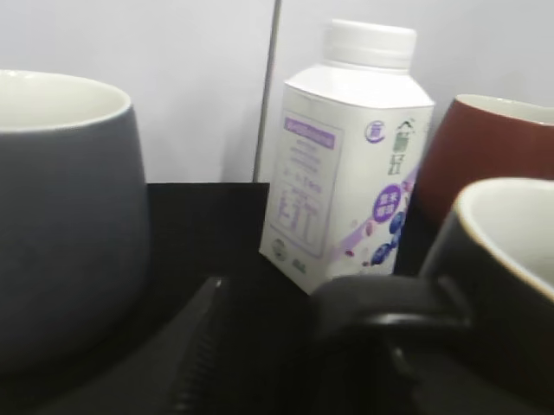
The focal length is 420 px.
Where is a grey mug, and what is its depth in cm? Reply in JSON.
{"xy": [74, 211], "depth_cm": 11.7}
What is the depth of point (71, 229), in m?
0.118
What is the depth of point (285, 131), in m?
0.187
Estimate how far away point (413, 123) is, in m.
0.174
